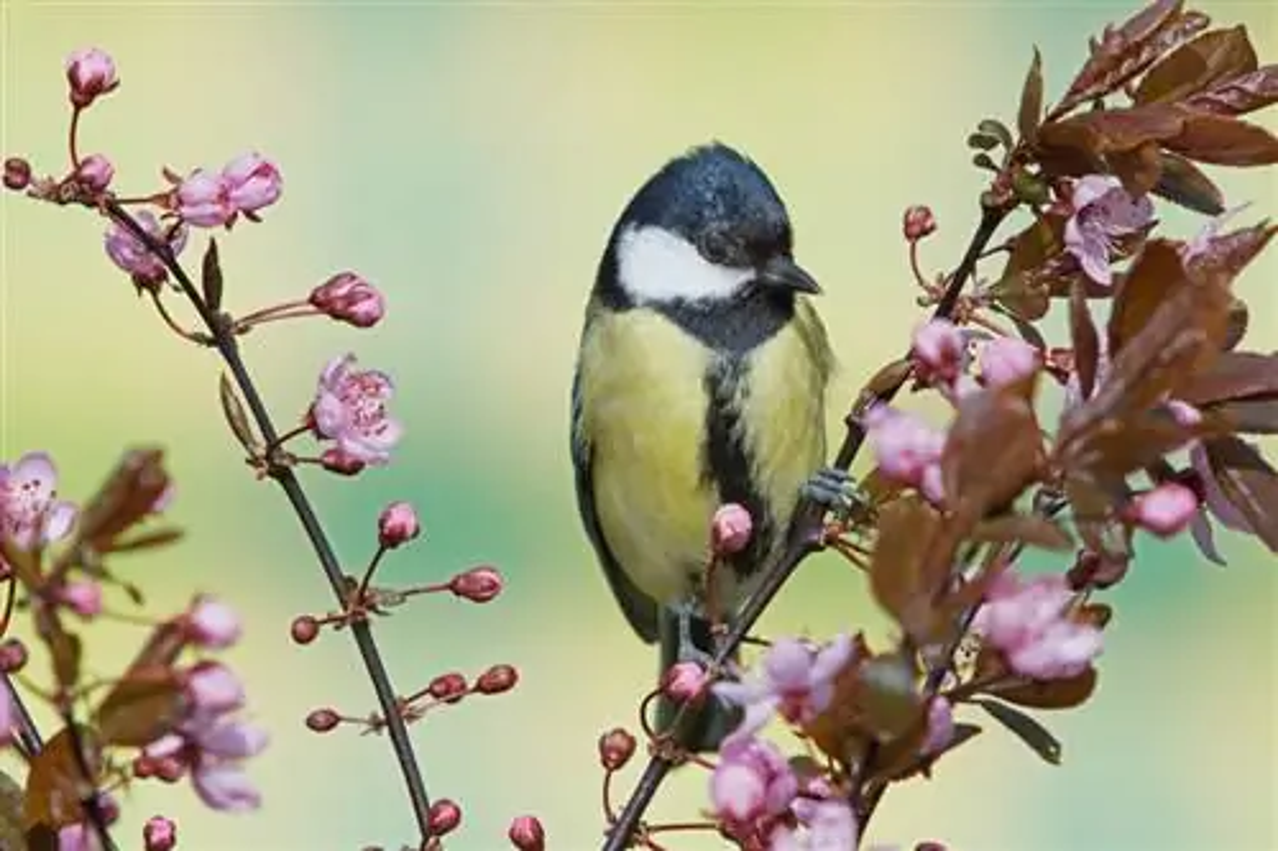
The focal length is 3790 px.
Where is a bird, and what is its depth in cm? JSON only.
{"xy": [699, 402], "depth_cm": 74.7}
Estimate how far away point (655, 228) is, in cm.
76.5
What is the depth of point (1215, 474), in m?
0.468
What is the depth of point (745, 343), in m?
0.747
